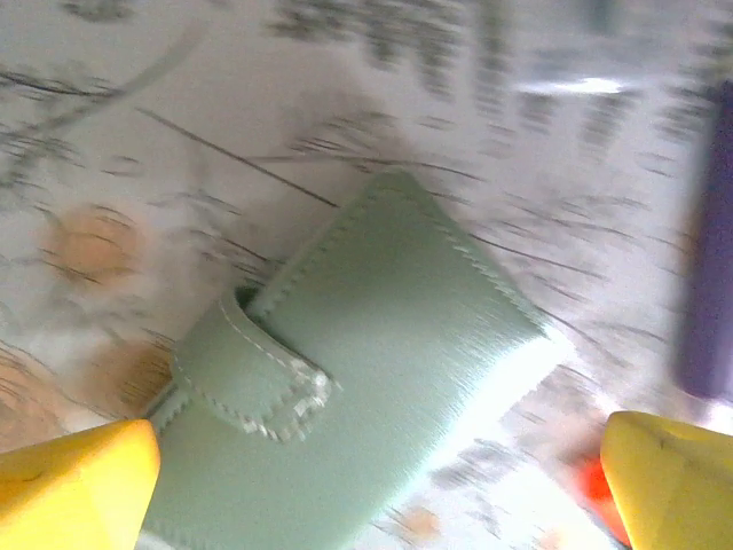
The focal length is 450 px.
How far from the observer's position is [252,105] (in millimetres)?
97

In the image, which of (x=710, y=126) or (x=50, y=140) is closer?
(x=50, y=140)

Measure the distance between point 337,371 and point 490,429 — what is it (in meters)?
0.066

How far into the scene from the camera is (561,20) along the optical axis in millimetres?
100

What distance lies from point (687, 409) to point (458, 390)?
10.0 centimetres

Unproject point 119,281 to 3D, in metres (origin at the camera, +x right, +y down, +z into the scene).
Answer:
(-0.061, 0.001, 0.108)

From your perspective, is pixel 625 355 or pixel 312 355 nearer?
pixel 312 355

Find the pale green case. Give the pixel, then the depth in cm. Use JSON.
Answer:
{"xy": [356, 379], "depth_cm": 10.9}

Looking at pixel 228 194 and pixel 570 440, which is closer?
pixel 228 194

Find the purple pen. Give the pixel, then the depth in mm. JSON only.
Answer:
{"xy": [710, 276], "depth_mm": 126}

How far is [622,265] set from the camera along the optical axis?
0.128 m

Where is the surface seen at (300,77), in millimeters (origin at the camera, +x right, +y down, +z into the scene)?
(-15, -43, 97)

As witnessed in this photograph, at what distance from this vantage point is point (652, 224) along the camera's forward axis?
0.407ft

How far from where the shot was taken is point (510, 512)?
16.2 centimetres

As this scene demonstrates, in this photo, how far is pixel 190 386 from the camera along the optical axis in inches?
4.03

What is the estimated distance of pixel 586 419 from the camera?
0.150 metres

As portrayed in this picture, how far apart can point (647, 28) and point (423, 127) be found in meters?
0.057

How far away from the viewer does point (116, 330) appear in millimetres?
113

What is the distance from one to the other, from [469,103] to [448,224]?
0.029m
